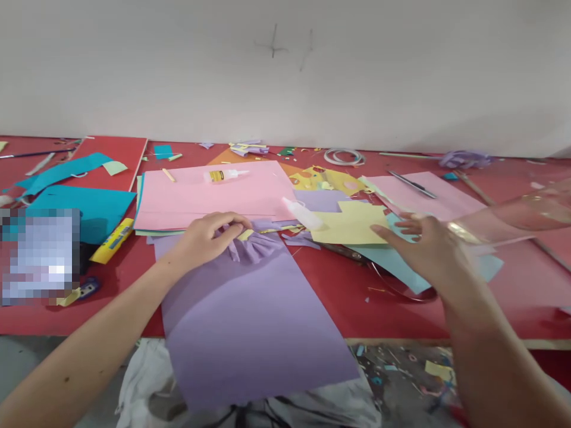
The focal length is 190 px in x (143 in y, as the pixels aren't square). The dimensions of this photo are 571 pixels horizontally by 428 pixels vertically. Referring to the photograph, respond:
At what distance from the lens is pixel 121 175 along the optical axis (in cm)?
31.7

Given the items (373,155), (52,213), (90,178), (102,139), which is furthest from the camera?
(373,155)

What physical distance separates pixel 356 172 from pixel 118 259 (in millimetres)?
574

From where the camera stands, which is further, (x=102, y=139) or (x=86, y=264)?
(x=102, y=139)

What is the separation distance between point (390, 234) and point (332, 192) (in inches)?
6.37

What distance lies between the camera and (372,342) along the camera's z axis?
28.2cm

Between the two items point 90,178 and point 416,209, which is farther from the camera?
point 416,209

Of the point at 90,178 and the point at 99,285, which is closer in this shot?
the point at 99,285

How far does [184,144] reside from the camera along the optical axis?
452mm

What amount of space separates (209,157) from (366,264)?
435 mm

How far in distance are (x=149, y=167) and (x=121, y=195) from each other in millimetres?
119

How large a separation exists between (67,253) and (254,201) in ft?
1.094

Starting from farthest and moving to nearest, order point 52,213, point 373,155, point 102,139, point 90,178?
1. point 373,155
2. point 102,139
3. point 90,178
4. point 52,213

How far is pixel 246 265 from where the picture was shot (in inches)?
10.94

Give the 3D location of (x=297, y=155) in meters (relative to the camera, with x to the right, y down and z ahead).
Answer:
(0.026, -0.209, 0.532)

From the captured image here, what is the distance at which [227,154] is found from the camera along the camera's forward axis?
0.457 meters

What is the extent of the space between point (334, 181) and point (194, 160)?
0.342 meters

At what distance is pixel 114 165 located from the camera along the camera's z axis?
0.323 meters

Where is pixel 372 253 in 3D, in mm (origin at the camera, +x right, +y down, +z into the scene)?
(131, 85, 362)

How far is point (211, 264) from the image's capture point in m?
0.271

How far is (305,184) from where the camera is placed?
17.96 inches

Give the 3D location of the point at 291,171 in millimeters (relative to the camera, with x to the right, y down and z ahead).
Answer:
(10, -136, 474)

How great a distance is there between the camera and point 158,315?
206 mm
